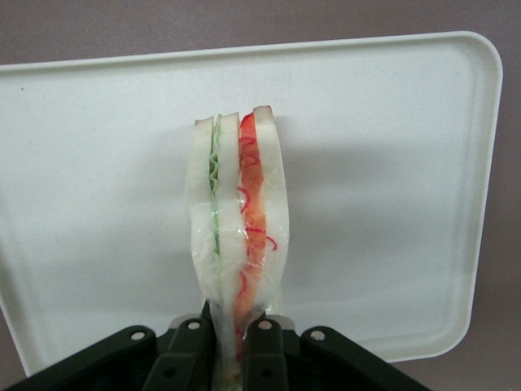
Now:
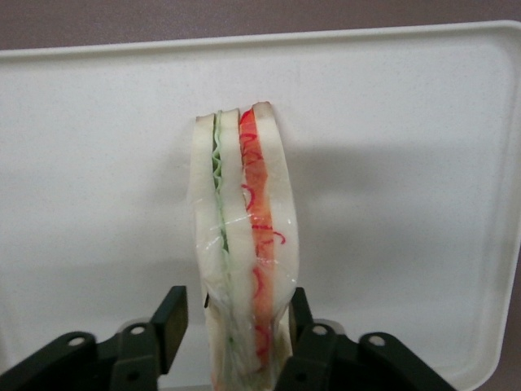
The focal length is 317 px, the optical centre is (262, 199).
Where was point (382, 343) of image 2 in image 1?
on the gripper
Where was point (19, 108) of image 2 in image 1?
[44, 113]
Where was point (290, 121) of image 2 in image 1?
[284, 119]
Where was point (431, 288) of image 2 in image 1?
[410, 263]
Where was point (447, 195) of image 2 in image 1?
[421, 180]
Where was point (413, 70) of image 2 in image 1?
[388, 73]
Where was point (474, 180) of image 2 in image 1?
[443, 167]
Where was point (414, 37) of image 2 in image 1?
[388, 45]
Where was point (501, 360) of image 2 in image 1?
[472, 324]
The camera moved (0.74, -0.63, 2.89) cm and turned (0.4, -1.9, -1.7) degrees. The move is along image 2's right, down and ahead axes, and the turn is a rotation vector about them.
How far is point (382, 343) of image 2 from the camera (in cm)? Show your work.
Same point in image 1: it moves with the camera, so can't triangulate
Estimated depth ≈ 10.3 cm
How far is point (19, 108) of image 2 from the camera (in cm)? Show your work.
Same point in image 1: (44, 113)
Lens distortion: small
Corrected for the turn = (44, 113) rotated by (-0.4, 1.9, 1.7) degrees = (62, 111)
Disparity in x = 62 - 19 = 43 px
Pixels from centre = 62 - 262 = -200 px
Depth = (focal length * move right - pixels from centre * move ahead) / disparity = (317 * 0.74 - (-200) * 2.89) / 43 = (234.58 - (-578)) / 43 = 812.58 / 43 = 18.9 cm
